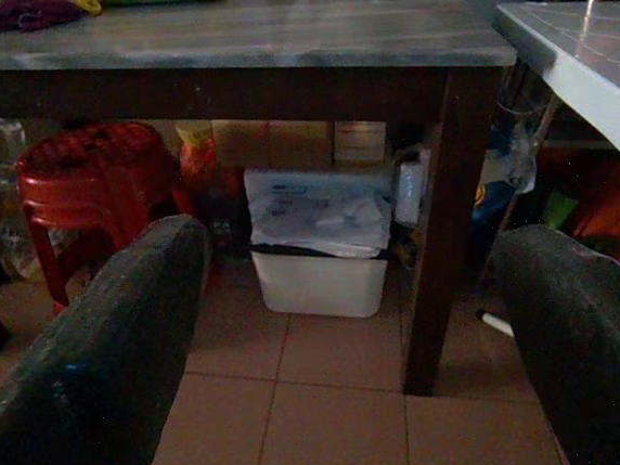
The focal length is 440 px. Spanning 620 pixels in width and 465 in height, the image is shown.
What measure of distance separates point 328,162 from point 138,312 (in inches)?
42.42

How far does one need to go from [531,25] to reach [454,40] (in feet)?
0.49

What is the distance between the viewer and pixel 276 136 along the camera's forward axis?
3.568 ft

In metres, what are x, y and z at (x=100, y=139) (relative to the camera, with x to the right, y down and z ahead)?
(-0.453, -0.202, 0.943)

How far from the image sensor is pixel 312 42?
53.9 centimetres

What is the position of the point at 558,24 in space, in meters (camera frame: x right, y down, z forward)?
(0.341, -0.286, 0.592)

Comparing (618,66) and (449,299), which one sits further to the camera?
(449,299)

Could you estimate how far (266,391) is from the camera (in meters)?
0.96

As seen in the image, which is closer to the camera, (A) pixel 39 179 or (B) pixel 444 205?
(B) pixel 444 205

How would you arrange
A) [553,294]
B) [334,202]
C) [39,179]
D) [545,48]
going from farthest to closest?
1. [334,202]
2. [39,179]
3. [545,48]
4. [553,294]

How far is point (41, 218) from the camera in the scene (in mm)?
860

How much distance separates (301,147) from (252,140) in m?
0.13

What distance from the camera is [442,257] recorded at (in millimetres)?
687

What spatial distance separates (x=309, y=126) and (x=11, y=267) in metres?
0.94

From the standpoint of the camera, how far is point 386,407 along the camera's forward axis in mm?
913

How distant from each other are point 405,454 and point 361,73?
699mm

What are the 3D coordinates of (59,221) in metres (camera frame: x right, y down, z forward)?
(-0.485, -0.021, 0.847)

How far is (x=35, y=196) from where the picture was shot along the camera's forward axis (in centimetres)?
84.0

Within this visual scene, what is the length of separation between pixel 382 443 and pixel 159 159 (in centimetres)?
72.2

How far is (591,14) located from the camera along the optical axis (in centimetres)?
63.8

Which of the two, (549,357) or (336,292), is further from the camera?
(336,292)

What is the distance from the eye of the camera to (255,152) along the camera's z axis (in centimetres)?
112.4

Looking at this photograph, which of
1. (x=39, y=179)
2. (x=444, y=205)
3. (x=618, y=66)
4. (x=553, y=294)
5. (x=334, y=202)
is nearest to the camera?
(x=553, y=294)
